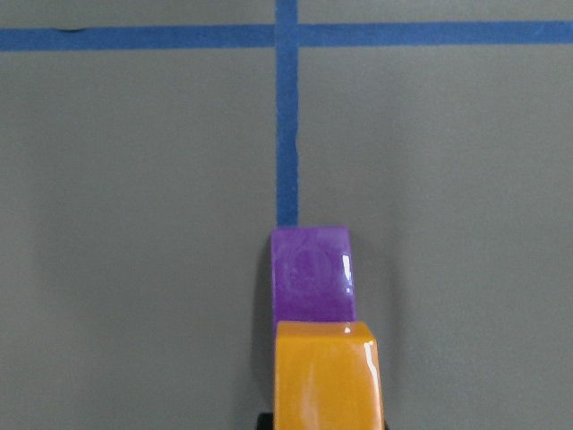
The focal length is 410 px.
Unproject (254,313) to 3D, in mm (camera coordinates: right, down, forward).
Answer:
(-15, 46, 189)

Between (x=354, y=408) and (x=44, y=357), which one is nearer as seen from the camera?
(x=354, y=408)

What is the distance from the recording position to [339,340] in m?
0.13

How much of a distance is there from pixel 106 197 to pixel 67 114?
0.04 metres

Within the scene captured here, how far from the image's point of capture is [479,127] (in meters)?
0.18

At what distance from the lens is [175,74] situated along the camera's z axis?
0.19 meters

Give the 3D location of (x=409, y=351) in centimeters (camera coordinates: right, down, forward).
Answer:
(5.5, 6.3, 18.8)

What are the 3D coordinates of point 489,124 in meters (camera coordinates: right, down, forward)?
(0.090, -0.040, 0.184)

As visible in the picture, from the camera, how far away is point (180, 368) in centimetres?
19.0

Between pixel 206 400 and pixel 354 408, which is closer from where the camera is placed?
pixel 354 408

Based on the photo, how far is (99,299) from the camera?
0.19m

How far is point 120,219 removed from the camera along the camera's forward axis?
0.19m

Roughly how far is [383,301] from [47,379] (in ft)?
0.52

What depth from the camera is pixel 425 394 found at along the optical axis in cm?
18.8

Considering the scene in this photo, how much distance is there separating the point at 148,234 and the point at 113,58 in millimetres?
81

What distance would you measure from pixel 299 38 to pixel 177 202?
91mm

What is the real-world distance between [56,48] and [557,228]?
239 millimetres

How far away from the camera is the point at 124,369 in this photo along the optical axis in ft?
0.62

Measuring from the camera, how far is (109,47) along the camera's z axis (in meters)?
0.19

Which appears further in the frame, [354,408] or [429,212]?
[429,212]

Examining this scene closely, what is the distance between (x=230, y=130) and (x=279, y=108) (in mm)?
24
